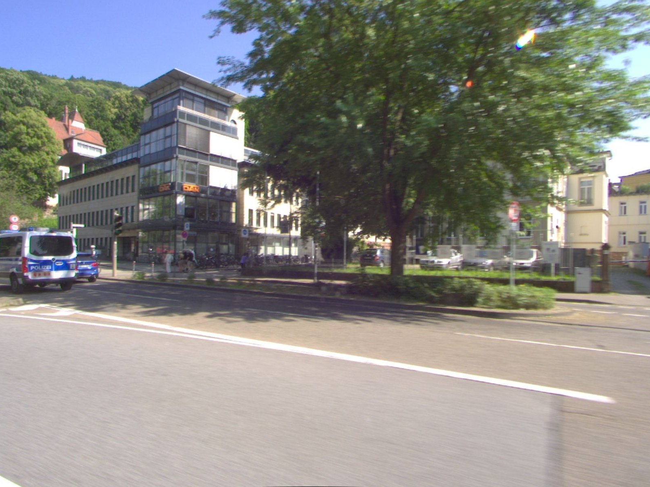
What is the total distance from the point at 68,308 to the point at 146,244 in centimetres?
3241

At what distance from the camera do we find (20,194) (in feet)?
104

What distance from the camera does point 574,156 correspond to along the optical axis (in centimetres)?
1118

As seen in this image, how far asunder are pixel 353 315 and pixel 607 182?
48898 millimetres

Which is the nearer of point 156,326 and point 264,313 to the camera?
point 156,326

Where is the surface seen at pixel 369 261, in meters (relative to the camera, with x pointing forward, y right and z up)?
(27.84, 3.10, -1.21)

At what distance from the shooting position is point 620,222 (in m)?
54.8

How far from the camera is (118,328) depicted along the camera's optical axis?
26.1 ft

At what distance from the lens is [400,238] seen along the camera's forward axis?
47.9 ft

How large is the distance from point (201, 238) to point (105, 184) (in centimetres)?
1583

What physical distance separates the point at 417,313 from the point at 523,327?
2832mm

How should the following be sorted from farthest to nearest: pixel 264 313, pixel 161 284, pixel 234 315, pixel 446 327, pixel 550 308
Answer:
pixel 161 284
pixel 550 308
pixel 264 313
pixel 234 315
pixel 446 327

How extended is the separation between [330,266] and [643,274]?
20382mm

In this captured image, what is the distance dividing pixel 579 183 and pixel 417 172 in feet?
135

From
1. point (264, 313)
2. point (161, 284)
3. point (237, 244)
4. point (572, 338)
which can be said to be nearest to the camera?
point (572, 338)

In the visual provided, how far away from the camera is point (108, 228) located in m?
48.3

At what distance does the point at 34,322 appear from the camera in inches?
337

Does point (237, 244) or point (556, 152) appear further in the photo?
point (237, 244)

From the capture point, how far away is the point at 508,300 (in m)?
12.3

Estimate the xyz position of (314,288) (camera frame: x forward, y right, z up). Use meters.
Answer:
(17.65, -0.50, -1.92)

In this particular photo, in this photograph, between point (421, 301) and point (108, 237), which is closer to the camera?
point (421, 301)

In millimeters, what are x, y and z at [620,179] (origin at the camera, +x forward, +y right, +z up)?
(67621, 48501, 10143)

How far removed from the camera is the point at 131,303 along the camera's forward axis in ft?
39.3
